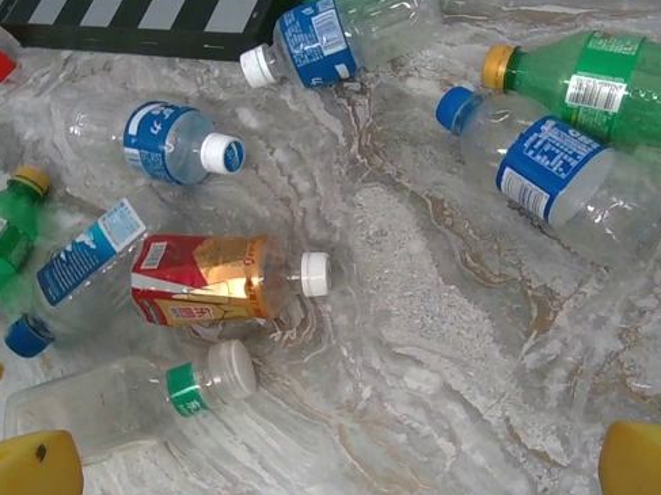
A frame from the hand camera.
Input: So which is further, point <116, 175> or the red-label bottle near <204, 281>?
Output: point <116, 175>
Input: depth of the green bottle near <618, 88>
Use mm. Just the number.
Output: 310
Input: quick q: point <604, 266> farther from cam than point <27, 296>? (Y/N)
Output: N
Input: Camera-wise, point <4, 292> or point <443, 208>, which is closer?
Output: point <443, 208>
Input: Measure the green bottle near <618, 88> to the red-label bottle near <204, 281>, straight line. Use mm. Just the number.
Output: 281
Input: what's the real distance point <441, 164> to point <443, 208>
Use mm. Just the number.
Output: 36
